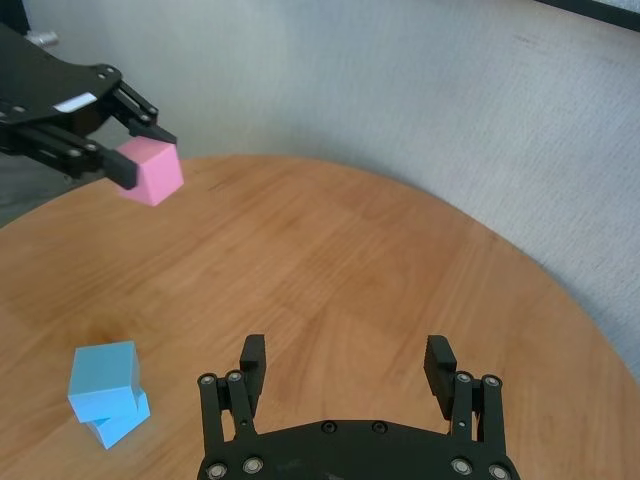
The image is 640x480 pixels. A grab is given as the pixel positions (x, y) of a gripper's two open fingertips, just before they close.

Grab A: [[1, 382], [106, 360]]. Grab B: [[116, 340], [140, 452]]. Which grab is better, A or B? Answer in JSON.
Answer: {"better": "B", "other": "finger_hits_object"}

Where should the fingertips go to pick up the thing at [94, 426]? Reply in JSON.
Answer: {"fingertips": [[60, 406], [161, 385]]}

